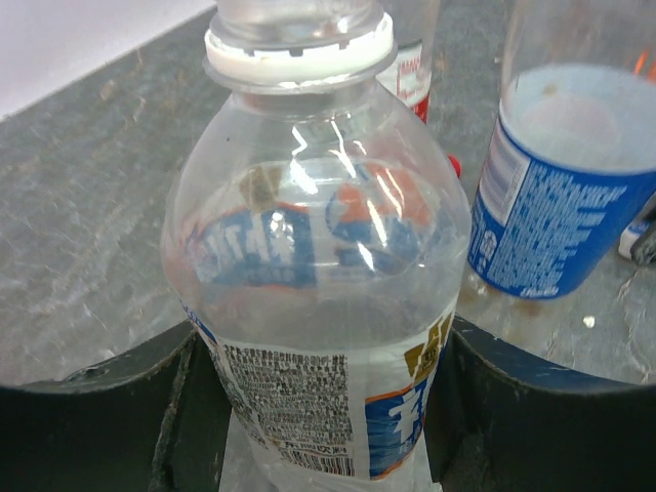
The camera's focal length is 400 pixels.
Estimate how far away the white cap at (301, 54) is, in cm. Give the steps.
True span ≈ 3.3 cm
Opposite edges: (209, 63), (394, 46)
Span in the image = √((394 - 209)² + (63 - 46)²) = 186 px
Depth = focal length × true span / span in the image = 400 × 3.3 / 186 = 7.1 cm
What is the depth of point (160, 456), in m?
0.075
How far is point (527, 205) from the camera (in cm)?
13.8
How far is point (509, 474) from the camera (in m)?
0.072
